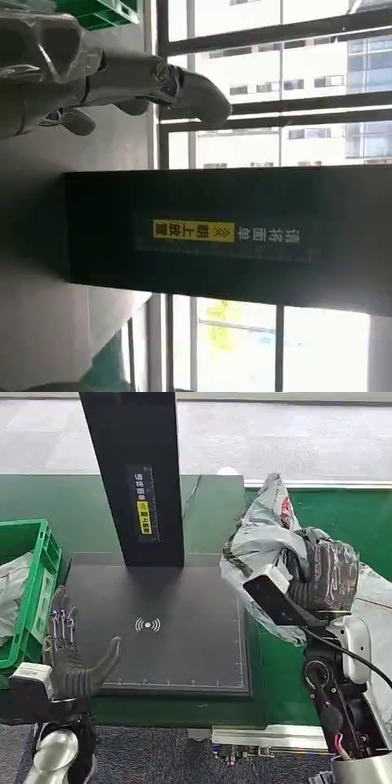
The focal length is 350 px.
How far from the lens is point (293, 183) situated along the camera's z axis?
366mm

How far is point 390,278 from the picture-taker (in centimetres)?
35.3

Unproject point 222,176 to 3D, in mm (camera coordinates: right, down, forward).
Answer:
(27, -20, 382)

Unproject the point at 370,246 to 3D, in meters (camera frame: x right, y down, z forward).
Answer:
(0.161, 0.047, 0.355)

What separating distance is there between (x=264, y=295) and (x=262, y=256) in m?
0.041

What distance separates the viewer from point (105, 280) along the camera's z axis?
1.406 feet

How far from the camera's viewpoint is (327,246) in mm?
364

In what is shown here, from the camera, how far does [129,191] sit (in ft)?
1.350

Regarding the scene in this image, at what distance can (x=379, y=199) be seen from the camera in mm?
350

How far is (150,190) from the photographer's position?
0.404 m

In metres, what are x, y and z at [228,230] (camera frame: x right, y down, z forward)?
(0.033, 0.036, 0.386)

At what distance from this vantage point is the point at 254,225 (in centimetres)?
37.9

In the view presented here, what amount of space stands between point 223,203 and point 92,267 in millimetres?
188

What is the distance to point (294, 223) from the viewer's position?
370 millimetres

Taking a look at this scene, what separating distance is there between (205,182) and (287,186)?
0.083 m

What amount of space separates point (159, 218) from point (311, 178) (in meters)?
0.165

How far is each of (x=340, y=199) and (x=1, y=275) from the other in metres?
0.343

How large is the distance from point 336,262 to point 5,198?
33.8 centimetres
